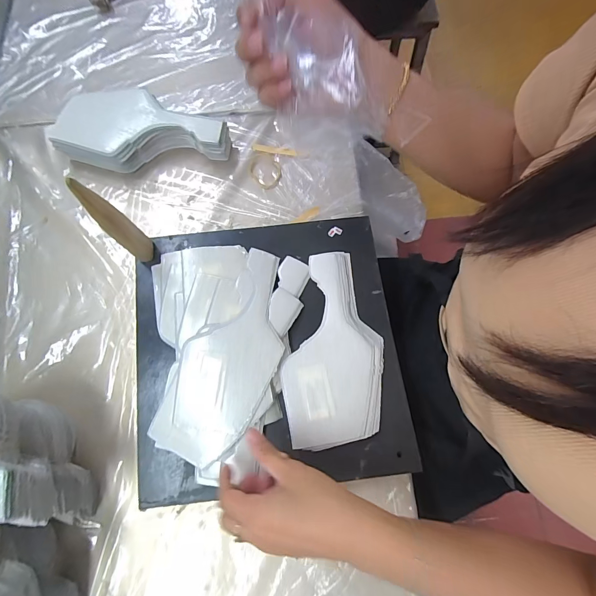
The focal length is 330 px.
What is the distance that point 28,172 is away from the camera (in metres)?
0.455

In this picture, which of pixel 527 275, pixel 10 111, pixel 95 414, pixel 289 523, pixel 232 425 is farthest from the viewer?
pixel 10 111

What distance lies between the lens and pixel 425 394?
425 millimetres

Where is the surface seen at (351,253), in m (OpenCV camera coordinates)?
(0.068, -0.056, 0.420)

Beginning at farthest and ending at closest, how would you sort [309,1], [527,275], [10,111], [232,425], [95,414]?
[309,1], [10,111], [95,414], [232,425], [527,275]

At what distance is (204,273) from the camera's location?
38.5 centimetres

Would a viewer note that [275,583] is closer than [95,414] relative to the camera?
Yes

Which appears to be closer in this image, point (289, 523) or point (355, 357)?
point (289, 523)

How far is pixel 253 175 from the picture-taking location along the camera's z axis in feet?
1.545

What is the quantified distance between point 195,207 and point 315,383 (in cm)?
28.5

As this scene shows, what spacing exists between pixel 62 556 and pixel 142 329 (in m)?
0.246

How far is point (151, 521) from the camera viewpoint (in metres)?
0.357

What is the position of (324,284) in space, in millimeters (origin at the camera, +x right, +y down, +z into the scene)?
(32, -16, 396)

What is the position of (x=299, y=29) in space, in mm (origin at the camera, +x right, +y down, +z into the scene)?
(1, -212, 263)

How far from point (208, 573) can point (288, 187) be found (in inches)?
18.27

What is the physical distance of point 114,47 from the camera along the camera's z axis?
52.2 cm

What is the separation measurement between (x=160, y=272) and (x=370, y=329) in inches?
10.37

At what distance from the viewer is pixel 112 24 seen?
531mm

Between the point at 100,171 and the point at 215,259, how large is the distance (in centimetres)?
23.1

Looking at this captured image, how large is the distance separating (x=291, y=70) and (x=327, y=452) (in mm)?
361

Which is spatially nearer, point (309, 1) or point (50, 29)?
point (50, 29)

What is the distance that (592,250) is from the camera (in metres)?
0.183

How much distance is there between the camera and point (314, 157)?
18.66 inches
